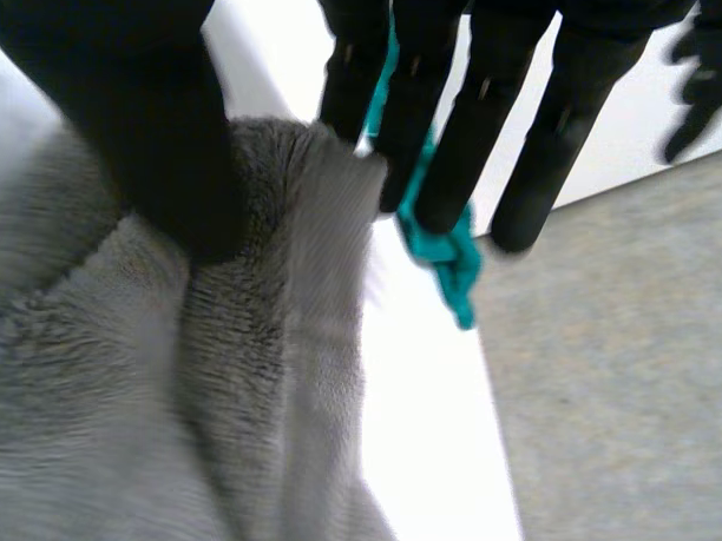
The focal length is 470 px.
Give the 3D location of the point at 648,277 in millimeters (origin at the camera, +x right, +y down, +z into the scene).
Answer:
(445, 11, 718)

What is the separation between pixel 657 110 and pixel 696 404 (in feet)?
1.50

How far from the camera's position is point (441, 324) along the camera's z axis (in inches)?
21.57

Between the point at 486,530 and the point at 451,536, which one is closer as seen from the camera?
the point at 451,536

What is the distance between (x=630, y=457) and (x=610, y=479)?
0.123ft

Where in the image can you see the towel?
(163, 400)

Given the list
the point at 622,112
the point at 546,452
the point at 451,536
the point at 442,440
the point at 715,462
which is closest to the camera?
the point at 451,536

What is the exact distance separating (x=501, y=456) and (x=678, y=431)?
22.0 cm

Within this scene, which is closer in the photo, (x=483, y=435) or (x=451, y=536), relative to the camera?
(x=451, y=536)

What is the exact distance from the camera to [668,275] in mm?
705

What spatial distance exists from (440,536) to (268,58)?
1.218ft

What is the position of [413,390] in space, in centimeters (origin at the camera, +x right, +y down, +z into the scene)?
(4.3, 9.9, 38.4)

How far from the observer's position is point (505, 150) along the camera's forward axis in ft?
2.57

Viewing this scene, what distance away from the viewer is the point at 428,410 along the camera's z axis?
401 millimetres

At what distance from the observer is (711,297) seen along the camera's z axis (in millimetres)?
656

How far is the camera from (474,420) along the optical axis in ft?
1.82

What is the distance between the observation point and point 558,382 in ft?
2.26

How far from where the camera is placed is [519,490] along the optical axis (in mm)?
628
